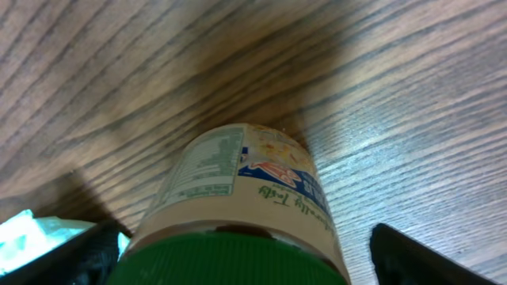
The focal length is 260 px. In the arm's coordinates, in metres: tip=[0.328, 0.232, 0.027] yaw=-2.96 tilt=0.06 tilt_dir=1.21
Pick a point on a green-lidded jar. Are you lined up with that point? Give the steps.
Green-lidded jar: pixel (236, 229)
Spot straight below the gripper: (253, 181)
Gap right in the picture ≈ -0.002 m
Gap up in the picture ≈ 0.033 m (measured in the arm's xy plane; from this camera angle, the point appears below the landing spot)
Picture right, in the arm's axes = (cos(yaw), sin(yaw)) = (cos(-2.96), sin(-2.96)) = (-0.984, -0.181)
Picture up, in the arm's axes = (-sin(yaw), cos(yaw)) = (0.181, -0.984)
Move = gap right × picture right + gap up × picture up = -0.002 × (-0.984, -0.181) + 0.033 × (0.181, -0.984) = (0.008, -0.032) m
Goal = tip + move = (0.328, 0.232) + (0.008, -0.032) = (0.336, 0.200) m
Length of the move = √(0.008² + (-0.032)²) = 0.033 m
Lined up (within 0.02 m)? 0.033 ≥ 0.02, so no
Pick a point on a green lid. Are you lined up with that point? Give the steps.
Green lid: pixel (214, 257)
Spot straight below the gripper: (253, 181)
Gap right in the picture ≈ -0.005 m
Gap up in the picture ≈ 0.032 m (measured in the arm's xy plane; from this camera angle, the point appears below the landing spot)
Picture right, in the arm's axes = (cos(yaw), sin(yaw)) = (cos(-2.96), sin(-2.96)) = (-0.984, -0.181)
Picture up, in the arm's axes = (-sin(yaw), cos(yaw)) = (0.181, -0.984)
Move = gap right × picture right + gap up × picture up = -0.005 × (-0.984, -0.181) + 0.032 × (0.181, -0.984) = (0.011, -0.031) m
Goal = tip + move = (0.328, 0.232) + (0.011, -0.031) = (0.339, 0.201) m
Length of the move = √(0.011² + (-0.031)²) = 0.033 m
Lined up (within 0.02 m)? 0.033 ≥ 0.02, so no
